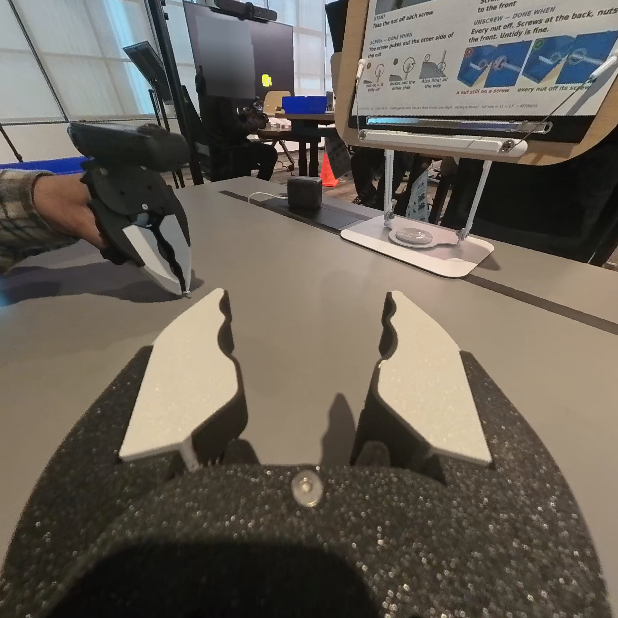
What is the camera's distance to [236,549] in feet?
0.136

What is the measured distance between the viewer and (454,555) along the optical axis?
0.041m

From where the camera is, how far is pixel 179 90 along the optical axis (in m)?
1.093

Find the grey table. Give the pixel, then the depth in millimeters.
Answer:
[301, 260], 408 millimeters

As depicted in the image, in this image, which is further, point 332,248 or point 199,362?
point 332,248

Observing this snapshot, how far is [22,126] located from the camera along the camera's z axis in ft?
10.844

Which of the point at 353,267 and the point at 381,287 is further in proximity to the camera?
the point at 353,267

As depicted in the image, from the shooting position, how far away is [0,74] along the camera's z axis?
3.055 meters

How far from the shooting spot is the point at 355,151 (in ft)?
7.603

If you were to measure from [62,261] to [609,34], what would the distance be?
695mm

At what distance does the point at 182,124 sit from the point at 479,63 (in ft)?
4.223

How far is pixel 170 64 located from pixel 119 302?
1.243 metres

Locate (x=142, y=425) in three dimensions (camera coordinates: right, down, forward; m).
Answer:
(-0.041, 0.028, 0.063)

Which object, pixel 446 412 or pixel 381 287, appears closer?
pixel 446 412

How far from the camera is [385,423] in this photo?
0.070 m

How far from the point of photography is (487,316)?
29.9 centimetres

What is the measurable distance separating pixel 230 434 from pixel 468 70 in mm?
430

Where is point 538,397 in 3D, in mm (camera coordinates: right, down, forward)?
(193, 74, 218)
